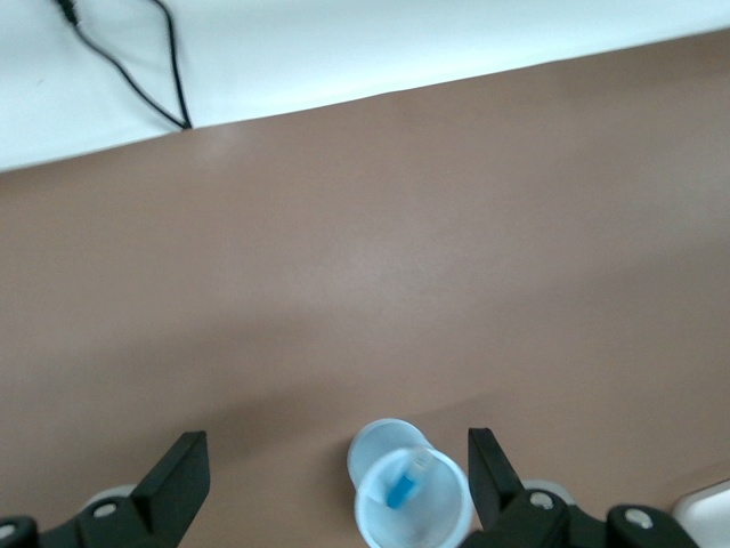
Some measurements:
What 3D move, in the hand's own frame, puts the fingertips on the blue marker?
4.8 centimetres to the right, 15.7 centimetres down, 21.8 centimetres forward
